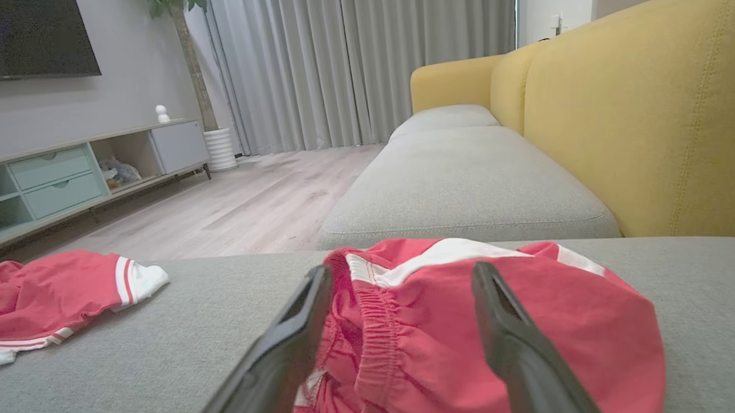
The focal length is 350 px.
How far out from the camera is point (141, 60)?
3008 millimetres

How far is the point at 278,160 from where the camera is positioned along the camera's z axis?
139.94 inches

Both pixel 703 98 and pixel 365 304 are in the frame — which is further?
pixel 703 98

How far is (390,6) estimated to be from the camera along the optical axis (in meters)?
3.429

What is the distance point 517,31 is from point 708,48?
3.143m

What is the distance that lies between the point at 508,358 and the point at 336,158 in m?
3.205

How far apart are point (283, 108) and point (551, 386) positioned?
13.413ft

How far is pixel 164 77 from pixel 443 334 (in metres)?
3.673

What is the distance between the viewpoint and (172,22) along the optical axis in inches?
132.78

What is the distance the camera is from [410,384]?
166mm

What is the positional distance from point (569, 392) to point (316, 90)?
3956 millimetres

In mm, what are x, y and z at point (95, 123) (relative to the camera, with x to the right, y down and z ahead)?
(-1847, -561, 2573)

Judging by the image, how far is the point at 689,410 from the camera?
0.171 m

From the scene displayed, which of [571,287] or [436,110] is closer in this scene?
[571,287]

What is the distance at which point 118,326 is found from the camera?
14.18 inches

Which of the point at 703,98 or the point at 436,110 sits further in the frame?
the point at 436,110

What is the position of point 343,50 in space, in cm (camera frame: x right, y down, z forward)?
(-22.2, -150.4, 362.0)

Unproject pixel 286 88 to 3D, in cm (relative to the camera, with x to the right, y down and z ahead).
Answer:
(-82.1, -120.3, 384.2)

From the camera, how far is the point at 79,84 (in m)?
2.494

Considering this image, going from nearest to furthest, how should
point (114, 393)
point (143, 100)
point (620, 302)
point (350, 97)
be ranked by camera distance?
point (620, 302)
point (114, 393)
point (143, 100)
point (350, 97)

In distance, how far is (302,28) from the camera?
364.3cm

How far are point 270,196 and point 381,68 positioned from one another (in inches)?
77.34

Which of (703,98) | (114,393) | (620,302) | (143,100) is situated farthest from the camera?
(143,100)
